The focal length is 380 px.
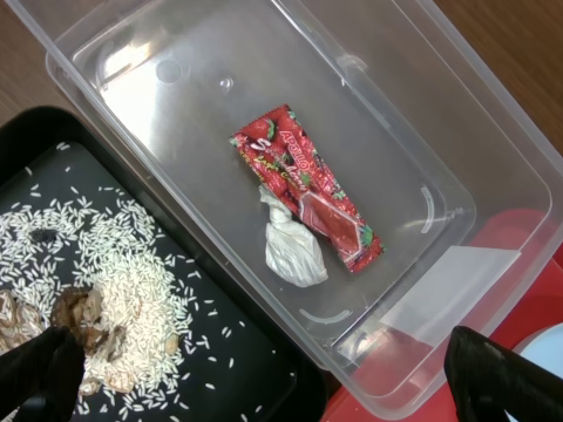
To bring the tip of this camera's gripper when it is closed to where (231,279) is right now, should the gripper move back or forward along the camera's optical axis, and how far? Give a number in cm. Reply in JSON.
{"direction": "forward", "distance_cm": 17.8}

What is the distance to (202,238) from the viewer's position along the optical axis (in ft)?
0.886

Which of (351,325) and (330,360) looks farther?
(351,325)

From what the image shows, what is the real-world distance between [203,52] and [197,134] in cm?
6.8

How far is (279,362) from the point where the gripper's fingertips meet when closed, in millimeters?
200

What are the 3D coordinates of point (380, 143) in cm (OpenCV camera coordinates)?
(8.2, -5.6, 31.9)

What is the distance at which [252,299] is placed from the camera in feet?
0.897

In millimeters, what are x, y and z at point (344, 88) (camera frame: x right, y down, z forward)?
(52, -102, 320)

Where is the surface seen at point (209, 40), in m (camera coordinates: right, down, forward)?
(-0.058, -0.136, 0.300)

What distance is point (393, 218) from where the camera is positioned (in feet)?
1.028

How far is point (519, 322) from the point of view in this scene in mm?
326

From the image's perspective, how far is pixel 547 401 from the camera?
63mm

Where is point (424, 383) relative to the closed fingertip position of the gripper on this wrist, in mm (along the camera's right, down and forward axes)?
(76, 53, 97)

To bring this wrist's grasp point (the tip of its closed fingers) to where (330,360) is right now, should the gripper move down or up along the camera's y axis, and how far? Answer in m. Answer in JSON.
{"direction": "down", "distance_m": 0.040}

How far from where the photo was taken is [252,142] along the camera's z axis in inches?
10.82

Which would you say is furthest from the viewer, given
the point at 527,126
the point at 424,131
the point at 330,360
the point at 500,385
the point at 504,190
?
the point at 424,131

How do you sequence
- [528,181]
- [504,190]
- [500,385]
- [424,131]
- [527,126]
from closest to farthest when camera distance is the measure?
1. [500,385]
2. [527,126]
3. [528,181]
4. [504,190]
5. [424,131]

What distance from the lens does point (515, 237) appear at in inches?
9.56

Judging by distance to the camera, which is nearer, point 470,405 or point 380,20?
point 470,405

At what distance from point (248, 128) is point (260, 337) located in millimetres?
153

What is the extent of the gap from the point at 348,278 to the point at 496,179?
128 millimetres

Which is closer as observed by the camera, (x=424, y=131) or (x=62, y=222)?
(x=62, y=222)

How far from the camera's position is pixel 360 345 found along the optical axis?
0.930ft

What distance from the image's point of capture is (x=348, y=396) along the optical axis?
0.274 metres

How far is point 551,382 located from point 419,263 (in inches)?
10.00

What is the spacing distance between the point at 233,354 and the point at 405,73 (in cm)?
23.9

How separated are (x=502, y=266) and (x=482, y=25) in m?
0.255
